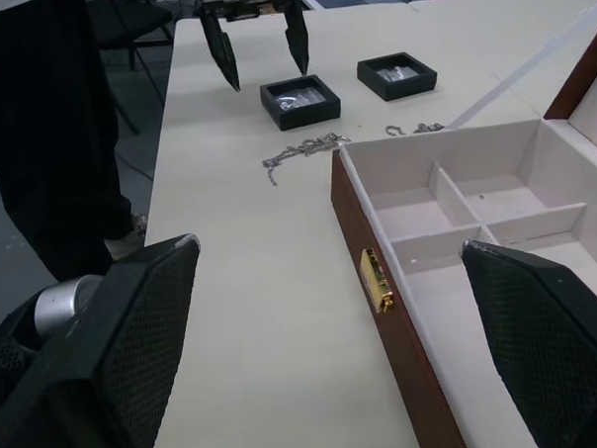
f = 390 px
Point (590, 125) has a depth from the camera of 276 millimeters.
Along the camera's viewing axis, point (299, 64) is 421 millimeters out.
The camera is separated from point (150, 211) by 318 millimeters.
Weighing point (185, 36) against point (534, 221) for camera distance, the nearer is point (534, 221).
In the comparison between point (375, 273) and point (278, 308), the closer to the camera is point (375, 273).
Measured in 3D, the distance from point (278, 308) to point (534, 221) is 183 millimeters.
